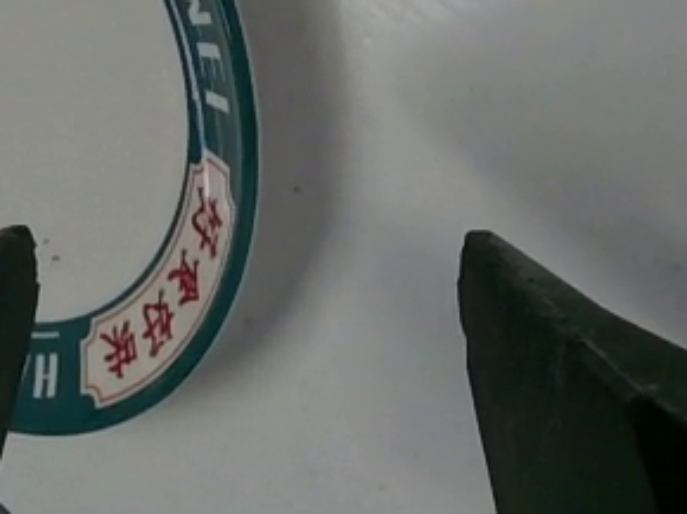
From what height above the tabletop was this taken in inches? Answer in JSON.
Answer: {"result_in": 7}
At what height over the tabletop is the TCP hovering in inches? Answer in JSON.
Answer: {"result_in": 3}
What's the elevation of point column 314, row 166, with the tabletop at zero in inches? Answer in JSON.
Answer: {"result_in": 0}
